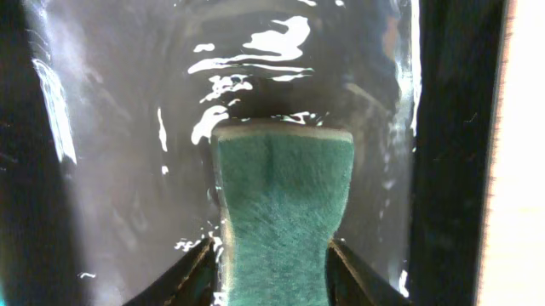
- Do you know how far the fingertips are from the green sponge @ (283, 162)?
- Something like 32 mm.
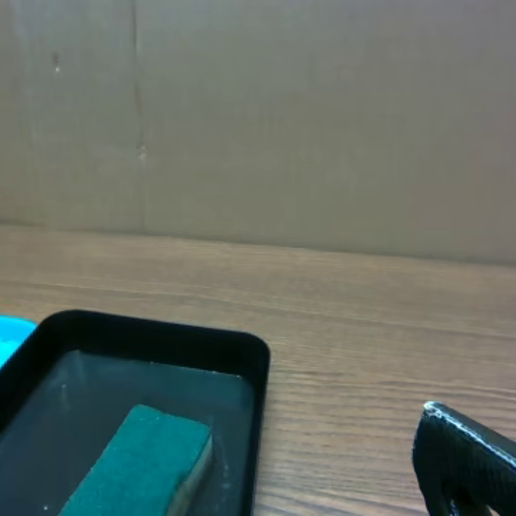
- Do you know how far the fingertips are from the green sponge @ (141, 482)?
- Something like 187 mm.
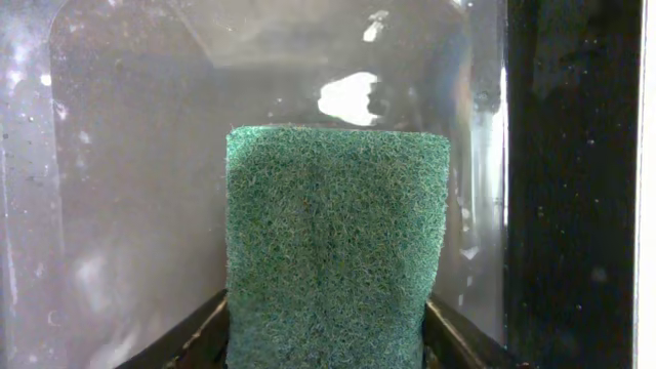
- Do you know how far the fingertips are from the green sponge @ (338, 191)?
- Something like 36 mm.
